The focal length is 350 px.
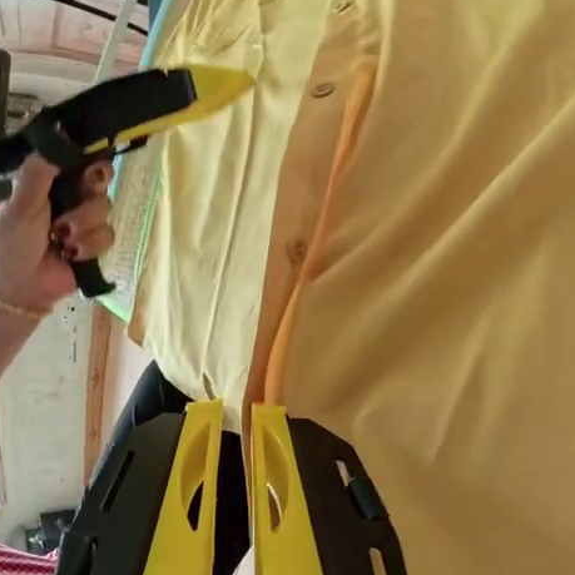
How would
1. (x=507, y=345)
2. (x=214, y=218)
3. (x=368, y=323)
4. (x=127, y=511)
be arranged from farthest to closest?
(x=214, y=218) → (x=368, y=323) → (x=507, y=345) → (x=127, y=511)

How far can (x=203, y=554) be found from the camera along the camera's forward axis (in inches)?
2.13

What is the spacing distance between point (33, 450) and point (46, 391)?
543 millimetres

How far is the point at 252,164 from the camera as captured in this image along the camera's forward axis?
302mm

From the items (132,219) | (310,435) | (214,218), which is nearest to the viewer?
(310,435)

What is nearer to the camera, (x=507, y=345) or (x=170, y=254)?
(x=507, y=345)

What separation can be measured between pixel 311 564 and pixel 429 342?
0.394 ft

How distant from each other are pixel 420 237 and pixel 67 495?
344.8 cm

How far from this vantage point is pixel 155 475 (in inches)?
2.84

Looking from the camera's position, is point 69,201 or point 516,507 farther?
point 69,201

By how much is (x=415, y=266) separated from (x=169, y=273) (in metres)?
0.268

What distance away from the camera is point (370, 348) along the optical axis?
0.170 m

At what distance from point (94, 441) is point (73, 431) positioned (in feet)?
0.711

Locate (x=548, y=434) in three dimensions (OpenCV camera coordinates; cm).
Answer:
(9.9, 4.3, 10.4)

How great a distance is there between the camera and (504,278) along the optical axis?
0.446ft

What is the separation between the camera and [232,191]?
1.043 feet

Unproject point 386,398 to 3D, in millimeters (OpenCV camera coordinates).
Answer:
(48, 50, 160)

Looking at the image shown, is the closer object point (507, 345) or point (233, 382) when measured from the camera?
point (507, 345)

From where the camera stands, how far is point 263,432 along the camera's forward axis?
0.097 meters

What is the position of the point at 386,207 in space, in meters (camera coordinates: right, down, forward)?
(0.052, -0.044, 0.188)

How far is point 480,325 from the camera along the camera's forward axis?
13.8 cm

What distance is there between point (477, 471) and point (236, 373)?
182mm

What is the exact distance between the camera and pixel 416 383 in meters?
0.152
